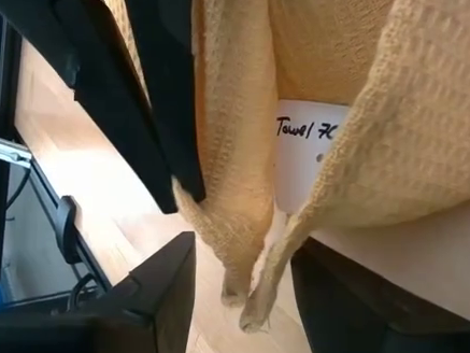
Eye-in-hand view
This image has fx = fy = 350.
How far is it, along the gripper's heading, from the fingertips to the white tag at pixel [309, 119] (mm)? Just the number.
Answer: 12
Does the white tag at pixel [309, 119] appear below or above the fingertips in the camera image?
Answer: above
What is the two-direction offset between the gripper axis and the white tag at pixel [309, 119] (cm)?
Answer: right: 1.9, up: 3.7
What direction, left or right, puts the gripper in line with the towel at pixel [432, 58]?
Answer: right
